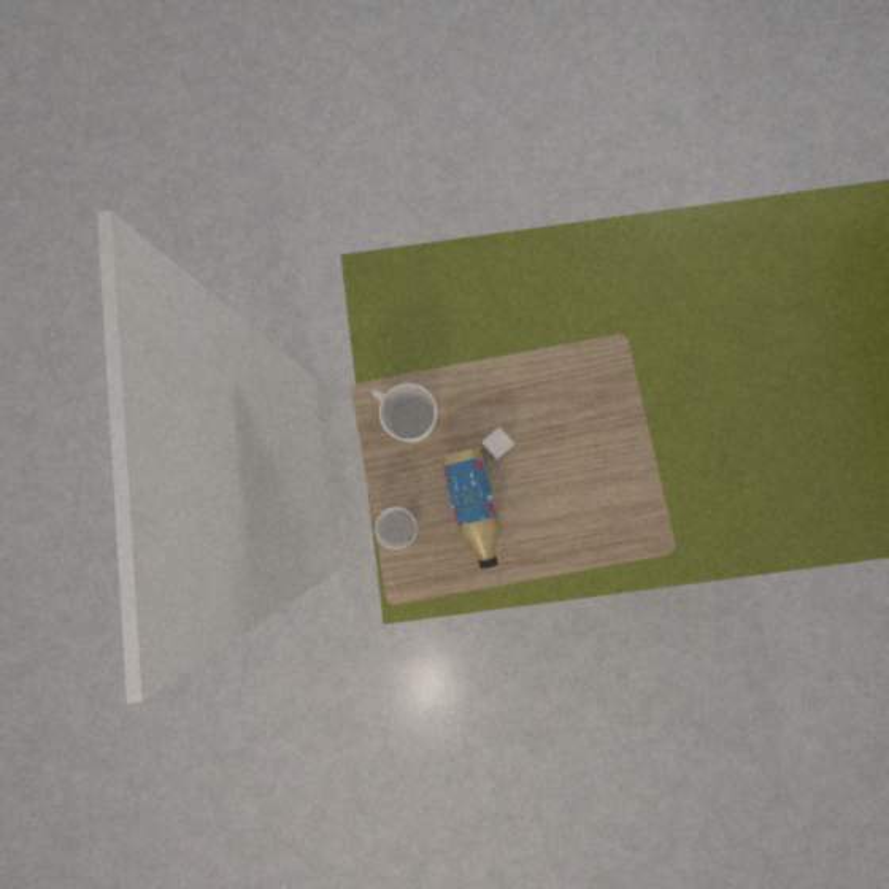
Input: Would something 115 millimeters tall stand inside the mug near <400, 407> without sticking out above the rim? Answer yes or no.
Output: No
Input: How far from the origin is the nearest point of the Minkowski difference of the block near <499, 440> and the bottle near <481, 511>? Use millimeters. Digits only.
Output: 8
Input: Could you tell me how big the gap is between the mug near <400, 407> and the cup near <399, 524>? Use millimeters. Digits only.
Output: 106
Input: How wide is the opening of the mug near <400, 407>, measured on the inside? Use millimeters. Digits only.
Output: 85
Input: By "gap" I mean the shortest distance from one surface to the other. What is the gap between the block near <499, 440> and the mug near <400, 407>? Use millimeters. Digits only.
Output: 82
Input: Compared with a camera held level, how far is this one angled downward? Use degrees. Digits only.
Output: 84
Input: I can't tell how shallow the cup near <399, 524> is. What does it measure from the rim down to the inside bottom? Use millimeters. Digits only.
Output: 44
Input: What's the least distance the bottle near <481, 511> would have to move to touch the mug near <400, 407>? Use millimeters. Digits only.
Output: 43
